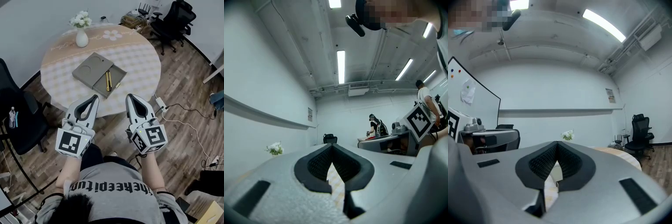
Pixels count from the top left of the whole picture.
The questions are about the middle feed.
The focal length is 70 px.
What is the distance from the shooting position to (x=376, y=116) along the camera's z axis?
2.930 m

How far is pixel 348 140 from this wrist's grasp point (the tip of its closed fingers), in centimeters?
294.5

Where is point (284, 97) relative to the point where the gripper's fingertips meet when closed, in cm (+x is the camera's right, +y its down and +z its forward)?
(-114.6, -37.6, 108.7)

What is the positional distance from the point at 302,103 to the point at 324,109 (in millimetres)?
1352

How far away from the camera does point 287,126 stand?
1.369m

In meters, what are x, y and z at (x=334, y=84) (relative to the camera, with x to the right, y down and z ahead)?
(-0.054, -1.168, 2.638)

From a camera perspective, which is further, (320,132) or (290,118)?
(320,132)

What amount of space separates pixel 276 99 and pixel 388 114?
4.277 meters

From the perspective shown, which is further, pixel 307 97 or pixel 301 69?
pixel 307 97

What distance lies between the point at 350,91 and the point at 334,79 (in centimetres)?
90.0

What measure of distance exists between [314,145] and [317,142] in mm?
287

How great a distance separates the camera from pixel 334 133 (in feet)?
9.371

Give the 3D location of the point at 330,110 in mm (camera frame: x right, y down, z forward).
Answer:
(-285, -75, 3168)

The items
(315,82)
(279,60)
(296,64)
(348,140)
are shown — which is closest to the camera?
(279,60)

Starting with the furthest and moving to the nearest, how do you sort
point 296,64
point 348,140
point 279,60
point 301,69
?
1. point 348,140
2. point 301,69
3. point 296,64
4. point 279,60

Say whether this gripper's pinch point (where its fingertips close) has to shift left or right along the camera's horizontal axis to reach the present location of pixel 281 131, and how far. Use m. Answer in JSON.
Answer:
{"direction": "left", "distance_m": 1.196}

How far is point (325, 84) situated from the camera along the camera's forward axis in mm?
2784

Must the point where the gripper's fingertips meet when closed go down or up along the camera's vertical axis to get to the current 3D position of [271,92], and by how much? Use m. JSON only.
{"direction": "up", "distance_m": 0.415}

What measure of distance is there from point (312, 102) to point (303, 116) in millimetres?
1118

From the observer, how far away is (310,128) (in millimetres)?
2444

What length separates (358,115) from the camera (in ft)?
9.885

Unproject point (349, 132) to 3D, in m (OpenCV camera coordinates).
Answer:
(0.613, 0.917, 2.834)

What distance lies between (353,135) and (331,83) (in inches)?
97.74

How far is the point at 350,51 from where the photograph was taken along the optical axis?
63.68 inches

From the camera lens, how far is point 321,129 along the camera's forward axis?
2928mm

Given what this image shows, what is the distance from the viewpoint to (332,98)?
3.330 meters

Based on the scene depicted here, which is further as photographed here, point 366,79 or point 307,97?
point 366,79
